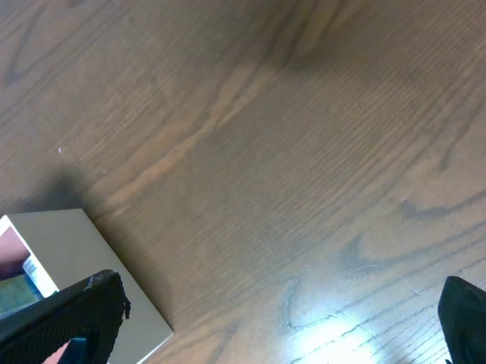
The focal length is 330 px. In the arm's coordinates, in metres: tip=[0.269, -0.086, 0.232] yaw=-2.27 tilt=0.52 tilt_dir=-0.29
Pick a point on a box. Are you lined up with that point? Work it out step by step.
Box: at (52, 237)
Spot straight below the gripper: (332, 226)
Gap right in the picture: about -0.277 m
Gap up in the picture: about -0.012 m
Picture right, in the arm's axes = (cos(yaw), sin(yaw)) = (cos(-2.27), sin(-2.27)) = (-0.644, -0.765)
Picture up, in the arm's axes = (-sin(yaw), cos(yaw)) = (0.765, -0.644)
Move = gap right * picture right + gap up * picture up = -0.277 * (-0.644, -0.765) + (-0.012) * (0.765, -0.644) = (0.169, 0.220) m
Target = tip + move = (0.269, -0.086) + (0.169, 0.220) = (0.438, 0.134) m
Length of the move = sqrt(0.169^2 + 0.220^2) = 0.277 m
Lined up (within 0.02 m)? 0.277 >= 0.02, so no
